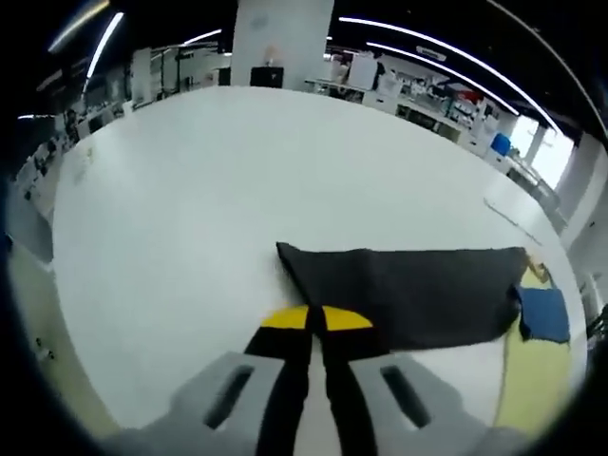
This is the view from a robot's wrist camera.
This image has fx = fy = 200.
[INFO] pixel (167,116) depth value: 53cm
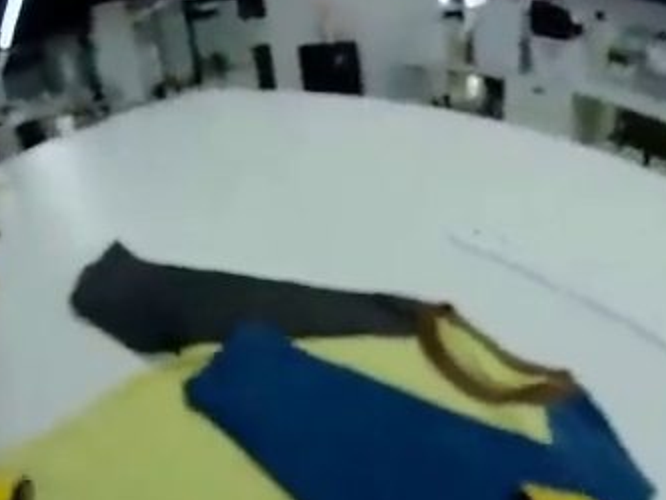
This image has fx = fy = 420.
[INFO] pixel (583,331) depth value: 33cm
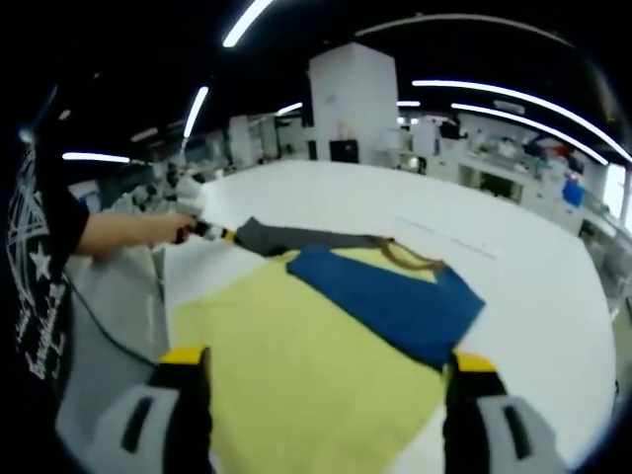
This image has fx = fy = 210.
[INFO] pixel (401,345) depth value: 22cm
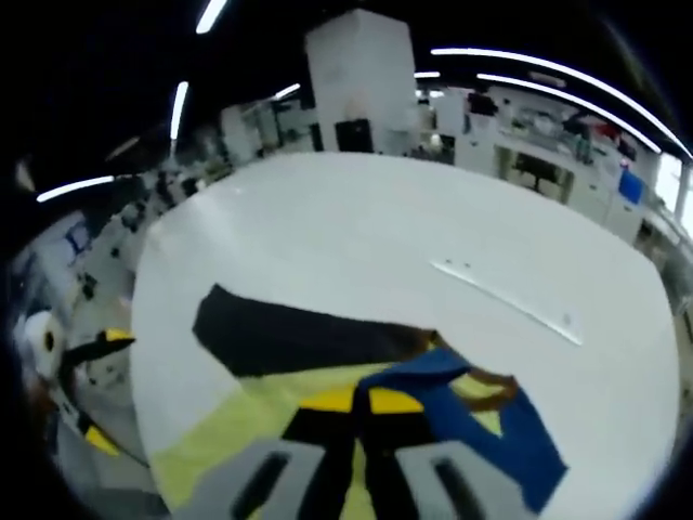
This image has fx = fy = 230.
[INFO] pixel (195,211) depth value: 85cm
